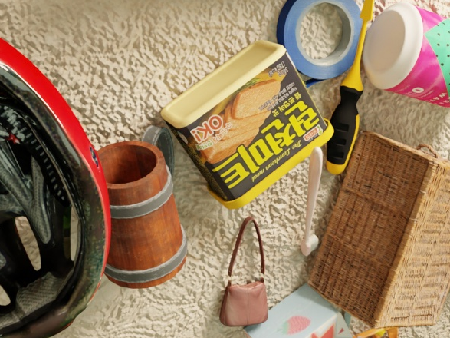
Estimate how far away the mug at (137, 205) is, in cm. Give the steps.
Edge pixels: (135, 140), (144, 288)
Real size across the line of sight ≈ 13.4 cm
Apparent size = √((144 - 135)² + (288 - 140)²) = 148 px
Focal length ≈ 700 px
Depth = focal length × real size / apparent size = 700 × 13.4 / 148 = 63.4 cm
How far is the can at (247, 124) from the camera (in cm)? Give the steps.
Edge pixels: (193, 163), (303, 83)
Real size across the line of sight ≈ 12.9 cm
Apparent size = √((303 - 193)² + (163 - 83)²) = 136 px
Depth = focal length × real size / apparent size = 700 × 12.9 / 136 = 66.4 cm
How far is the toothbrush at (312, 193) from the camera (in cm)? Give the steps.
Edge pixels: (319, 147), (308, 255)
Real size across the line of sight ≈ 11.2 cm
Apparent size = √((319 - 308)² + (255 - 147)²) = 109 px
Depth = focal length × real size / apparent size = 700 × 11.2 / 109 = 71.9 cm
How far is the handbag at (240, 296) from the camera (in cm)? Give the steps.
Edge pixels: (245, 217), (244, 327)
Real size across the line of sight ≈ 11.7 cm
Apparent size = √((245 - 244)² + (327 - 217)²) = 110 px
Depth = focal length × real size / apparent size = 700 × 11.7 / 110 = 74.5 cm
